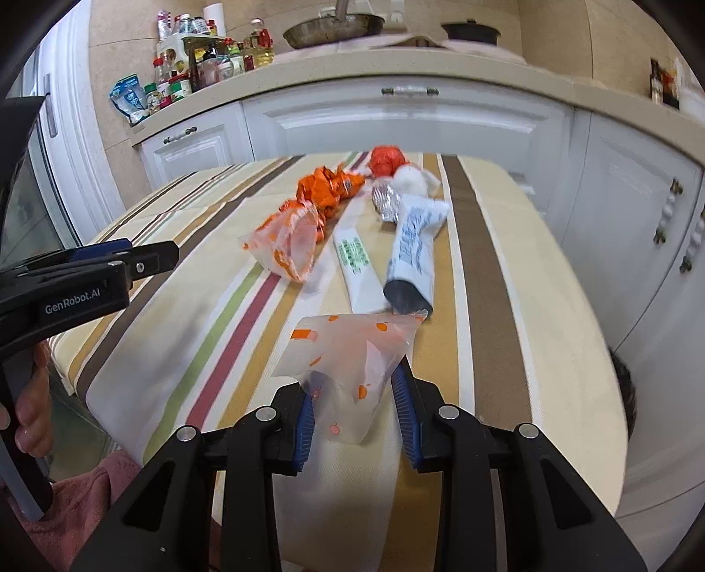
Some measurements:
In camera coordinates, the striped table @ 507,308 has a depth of 0.149 meters.
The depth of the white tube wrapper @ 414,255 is 0.154 meters.
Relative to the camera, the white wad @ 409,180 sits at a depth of 0.238 meters.
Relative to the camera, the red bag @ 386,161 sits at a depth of 0.279 meters.
